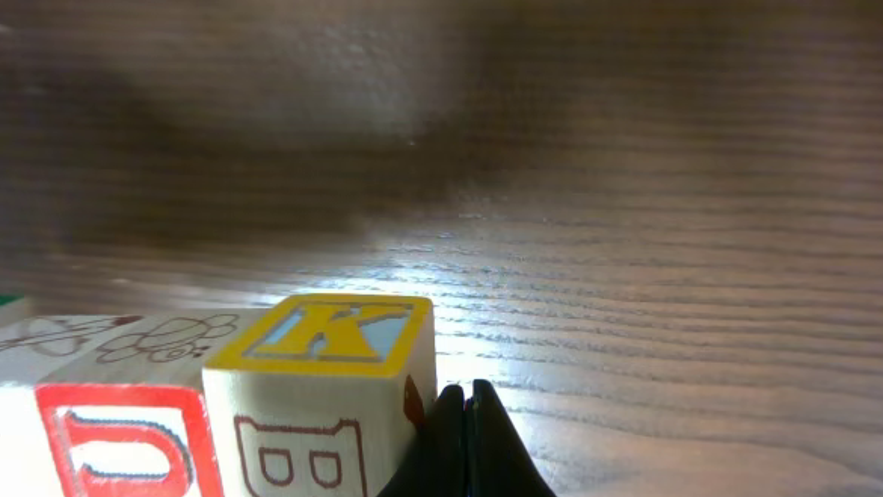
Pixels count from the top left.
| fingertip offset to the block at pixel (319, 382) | left: 20 millimetres; up: 22 millimetres; back: 14 millimetres |
